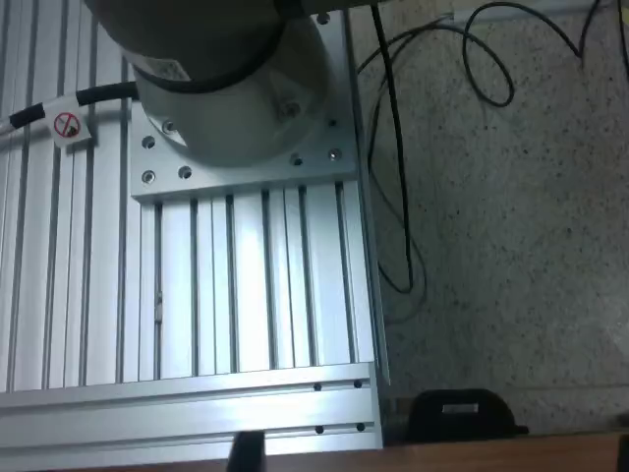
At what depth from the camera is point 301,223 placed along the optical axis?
0.48 m

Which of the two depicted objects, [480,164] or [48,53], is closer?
[48,53]

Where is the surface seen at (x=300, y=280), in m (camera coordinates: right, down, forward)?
(-0.010, 0.033, 0.462)

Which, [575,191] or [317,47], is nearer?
[317,47]

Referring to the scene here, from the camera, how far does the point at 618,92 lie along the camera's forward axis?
1279 mm

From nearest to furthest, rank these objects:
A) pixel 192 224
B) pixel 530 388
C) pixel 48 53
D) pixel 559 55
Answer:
1. pixel 192 224
2. pixel 48 53
3. pixel 530 388
4. pixel 559 55

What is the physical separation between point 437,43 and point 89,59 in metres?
1.00

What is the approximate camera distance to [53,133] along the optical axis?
0.51 metres

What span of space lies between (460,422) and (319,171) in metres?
0.44

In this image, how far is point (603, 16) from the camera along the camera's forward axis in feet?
4.37

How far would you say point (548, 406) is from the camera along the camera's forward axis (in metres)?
1.14

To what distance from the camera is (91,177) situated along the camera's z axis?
0.52 m

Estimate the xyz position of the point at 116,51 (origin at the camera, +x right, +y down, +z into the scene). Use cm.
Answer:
(-17.8, -16.8, 54.7)

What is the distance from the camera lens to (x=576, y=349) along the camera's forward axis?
1.16 metres

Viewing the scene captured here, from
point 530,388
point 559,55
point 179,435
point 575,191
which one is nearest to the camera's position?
point 179,435

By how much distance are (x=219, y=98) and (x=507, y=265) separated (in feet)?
3.11

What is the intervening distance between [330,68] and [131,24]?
195 millimetres

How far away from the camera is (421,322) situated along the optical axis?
121.3 centimetres

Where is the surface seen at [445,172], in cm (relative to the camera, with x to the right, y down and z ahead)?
(28.3, -14.0, 128.7)

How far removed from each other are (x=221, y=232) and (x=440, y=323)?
816 millimetres

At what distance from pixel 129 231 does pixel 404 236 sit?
0.84 metres

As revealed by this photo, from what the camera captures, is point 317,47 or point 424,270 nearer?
point 317,47

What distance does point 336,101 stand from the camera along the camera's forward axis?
479 mm
